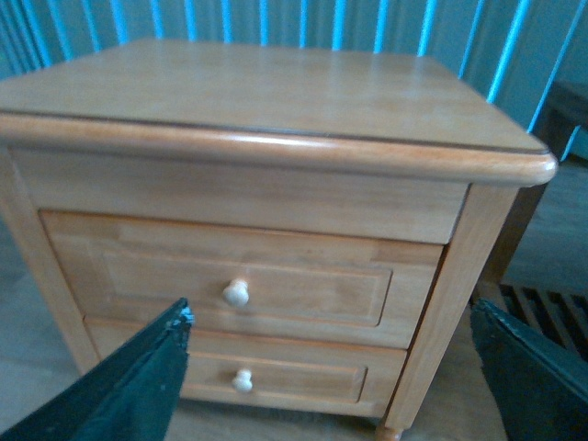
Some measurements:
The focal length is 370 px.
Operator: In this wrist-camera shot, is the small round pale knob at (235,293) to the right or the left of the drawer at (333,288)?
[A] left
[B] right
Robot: [A]
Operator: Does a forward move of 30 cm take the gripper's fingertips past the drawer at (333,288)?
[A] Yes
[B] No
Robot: [A]
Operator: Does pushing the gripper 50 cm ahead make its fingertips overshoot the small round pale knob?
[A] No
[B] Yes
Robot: [B]
